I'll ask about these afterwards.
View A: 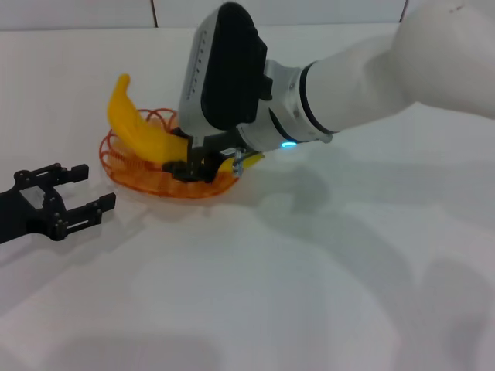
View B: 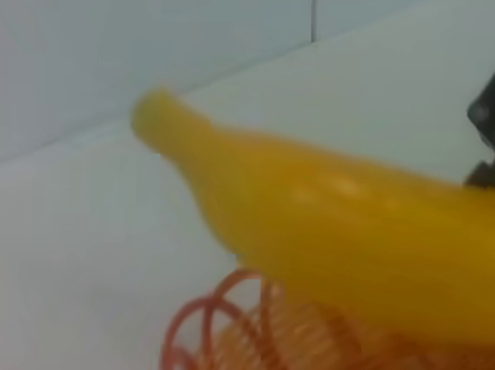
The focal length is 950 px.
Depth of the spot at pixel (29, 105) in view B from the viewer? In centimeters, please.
51.1 cm

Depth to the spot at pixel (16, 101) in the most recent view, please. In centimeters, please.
50.4 cm

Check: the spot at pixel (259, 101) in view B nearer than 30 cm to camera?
nope

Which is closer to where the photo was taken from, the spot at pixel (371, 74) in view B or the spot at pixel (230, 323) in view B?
the spot at pixel (230, 323) in view B

